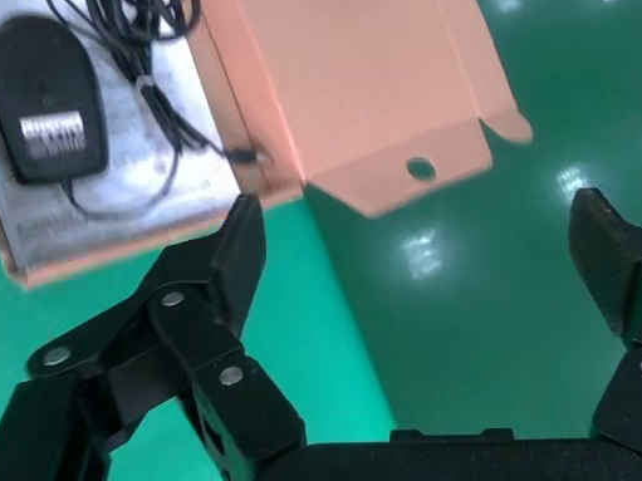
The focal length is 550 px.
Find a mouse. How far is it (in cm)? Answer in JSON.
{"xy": [42, 98], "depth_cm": 32.6}
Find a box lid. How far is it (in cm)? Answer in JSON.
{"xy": [337, 16], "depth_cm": 42.3}
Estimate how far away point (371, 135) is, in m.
0.42
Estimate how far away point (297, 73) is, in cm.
39.5
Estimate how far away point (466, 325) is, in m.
0.52
